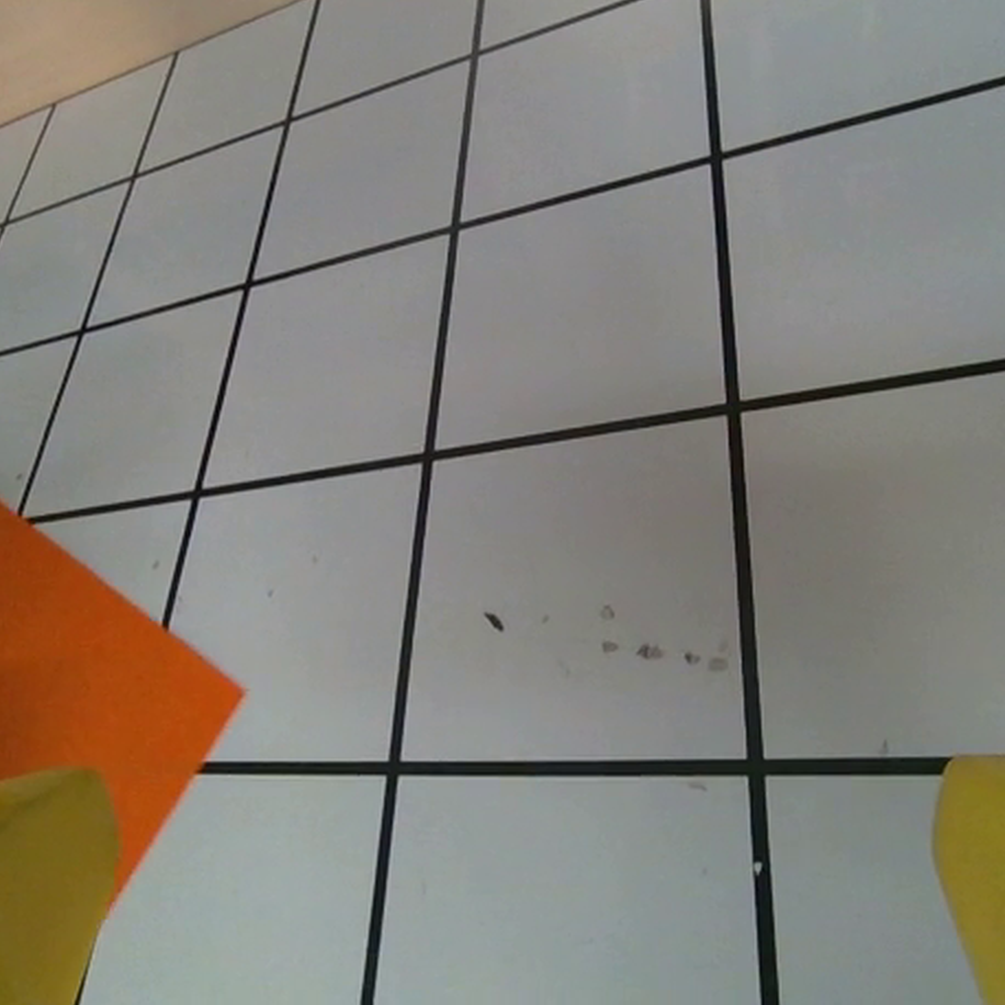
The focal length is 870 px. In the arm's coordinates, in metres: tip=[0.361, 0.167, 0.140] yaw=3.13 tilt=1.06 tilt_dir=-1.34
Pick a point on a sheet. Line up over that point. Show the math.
Sheet: pixel (7, 657)
Spot straight below the gripper: (748, 912)
Error right in the image: about -0.264 m
Error up in the image: about 0.100 m
Image right, in the arm's axes = (cos(yaw), sin(yaw)) = (cos(3.13), sin(3.13)) = (-1.000, 0.012)
Image up, in the arm's axes = (-sin(yaw), cos(yaw)) = (-0.012, -1.000)
Move = error right * image right + error up * image up = -0.264 * (-1.000, 0.012) + 0.100 * (-0.012, -1.000) = (0.263, -0.103) m
Target = tip + move = (0.361, 0.167) + (0.263, -0.103) = (0.624, 0.064) m
Length of the move = sqrt(0.263^2 + (-0.103)^2) = 0.282 m
Lined up already (within 0.02 m)? 0.282 >= 0.02, so no
